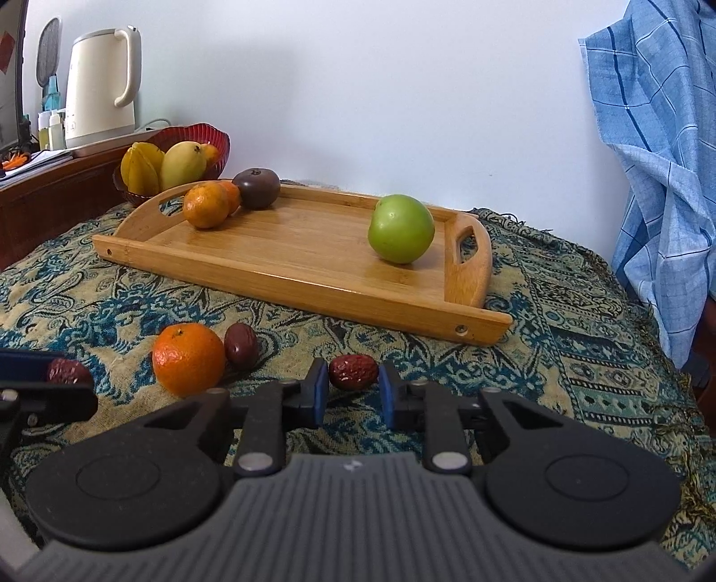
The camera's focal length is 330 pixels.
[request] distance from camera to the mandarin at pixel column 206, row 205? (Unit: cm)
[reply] 31.0
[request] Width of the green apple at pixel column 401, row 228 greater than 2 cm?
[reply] Yes
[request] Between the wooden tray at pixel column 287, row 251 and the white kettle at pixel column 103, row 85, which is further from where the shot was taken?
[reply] white kettle
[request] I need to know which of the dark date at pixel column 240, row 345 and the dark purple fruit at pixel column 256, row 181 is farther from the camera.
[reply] dark purple fruit
